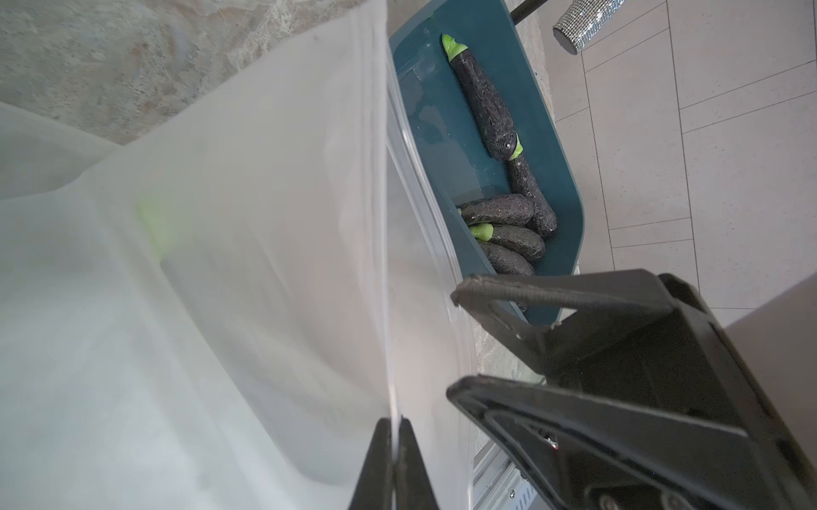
the eggplant at [492, 115] breadth:
3.7 cm
d(the eggplant at [492, 115], the teal bin at [466, 176]):
7.5 cm
